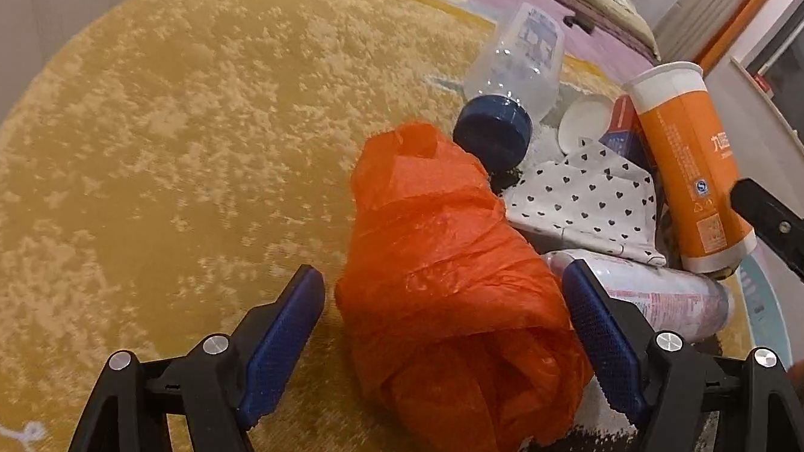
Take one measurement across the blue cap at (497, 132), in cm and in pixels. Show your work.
Actual span ≈ 4.1 cm
Edge pixels: (466, 104), (524, 157)
Span in the image = √((524 - 466)² + (157 - 104)²) = 79 px
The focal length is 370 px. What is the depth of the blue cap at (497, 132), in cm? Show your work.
Depth = focal length · actual span / span in the image = 370 · 4.1 / 79 = 19.2 cm
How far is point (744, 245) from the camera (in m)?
0.15
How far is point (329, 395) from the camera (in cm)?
10.4
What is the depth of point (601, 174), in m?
0.19
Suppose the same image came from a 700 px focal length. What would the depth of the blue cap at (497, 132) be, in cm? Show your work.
Depth = focal length · actual span / span in the image = 700 · 4.1 / 79 = 36.3 cm
